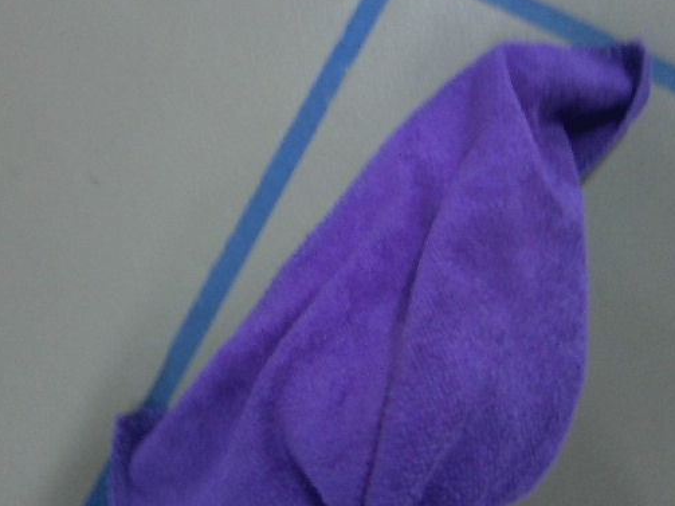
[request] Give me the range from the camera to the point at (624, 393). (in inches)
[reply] 9.1 inches
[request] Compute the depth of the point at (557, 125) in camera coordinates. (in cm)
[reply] 22.9 centimeters
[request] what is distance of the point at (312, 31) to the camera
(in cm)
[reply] 24.3 centimeters
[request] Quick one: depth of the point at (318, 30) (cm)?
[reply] 24.3 centimeters
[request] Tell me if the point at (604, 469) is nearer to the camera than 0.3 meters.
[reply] yes
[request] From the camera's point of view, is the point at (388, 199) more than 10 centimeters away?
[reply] yes
